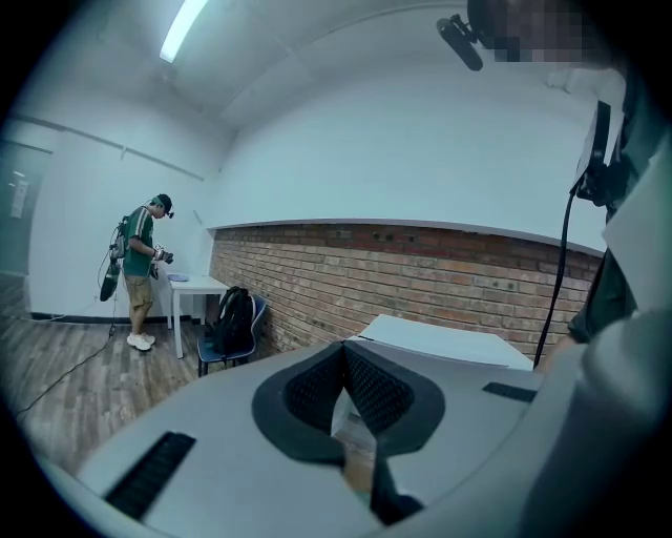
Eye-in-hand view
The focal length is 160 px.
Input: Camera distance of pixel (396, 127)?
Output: roughly 736 mm
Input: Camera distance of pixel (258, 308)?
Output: roughly 1136 mm
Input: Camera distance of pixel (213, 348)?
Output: roughly 905 mm
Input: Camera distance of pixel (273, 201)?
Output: roughly 1134 mm
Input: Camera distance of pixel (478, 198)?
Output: roughly 537 mm
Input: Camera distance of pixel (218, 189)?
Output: roughly 1780 mm
